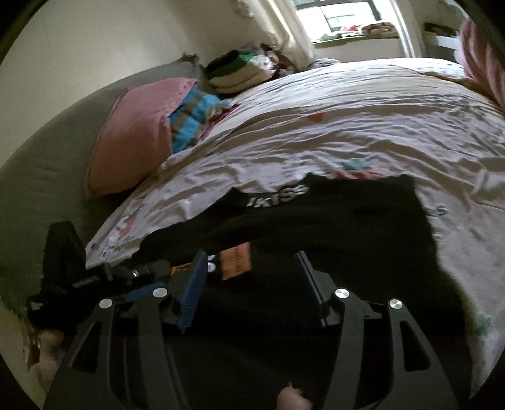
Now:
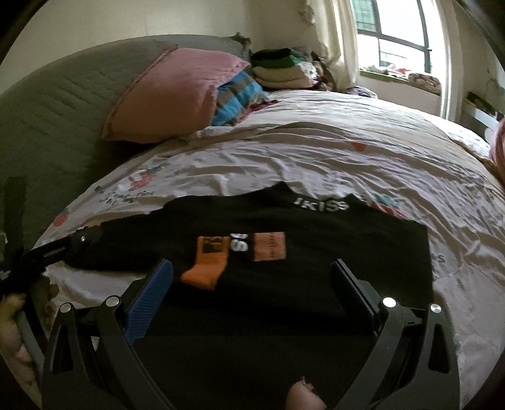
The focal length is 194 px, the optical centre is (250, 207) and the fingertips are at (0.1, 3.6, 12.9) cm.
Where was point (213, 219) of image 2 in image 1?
[186, 246]
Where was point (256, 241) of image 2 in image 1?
[222, 259]
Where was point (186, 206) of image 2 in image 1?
[159, 239]
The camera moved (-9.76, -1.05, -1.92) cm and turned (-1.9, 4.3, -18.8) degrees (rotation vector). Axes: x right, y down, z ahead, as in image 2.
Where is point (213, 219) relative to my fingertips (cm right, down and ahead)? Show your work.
In image 1: (186, 246)
Lens distortion: too large to triangulate
Depth by eye ≈ 31.4 cm
Right of the camera ≈ -6.1 cm
Down from the camera ≈ 2.1 cm
Offset = (right, down, depth) − fingertips = (-6.1, 2.1, 31.4) − (0.1, 3.6, 12.9) = (-6.2, -1.5, 18.5) cm
Is that point where the fingertips would close? no
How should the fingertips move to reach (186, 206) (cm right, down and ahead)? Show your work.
In image 1: (159, 239)
Lens distortion: too large to triangulate
Depth by eye ≈ 33.8 cm
Right of the camera ≈ -11.6 cm
Down from the camera ≈ -0.2 cm
Offset = (right, down, depth) − fingertips = (-11.6, -0.2, 33.8) − (0.1, 3.6, 12.9) = (-11.7, -3.8, 20.9) cm
Is that point where the fingertips would close? no
